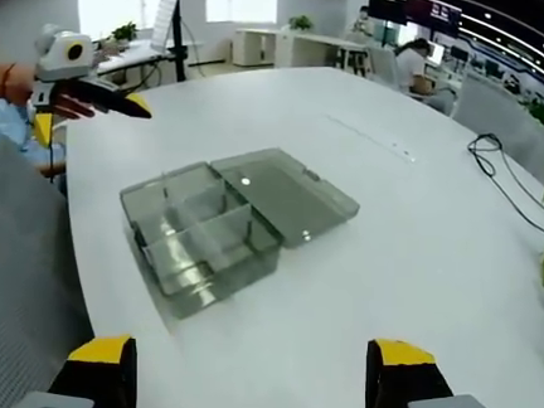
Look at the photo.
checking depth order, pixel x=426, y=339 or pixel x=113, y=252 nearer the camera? pixel x=426, y=339
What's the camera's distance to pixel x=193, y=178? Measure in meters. 0.326
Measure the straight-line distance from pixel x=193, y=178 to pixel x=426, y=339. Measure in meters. 0.327
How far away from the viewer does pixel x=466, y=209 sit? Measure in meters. 0.382
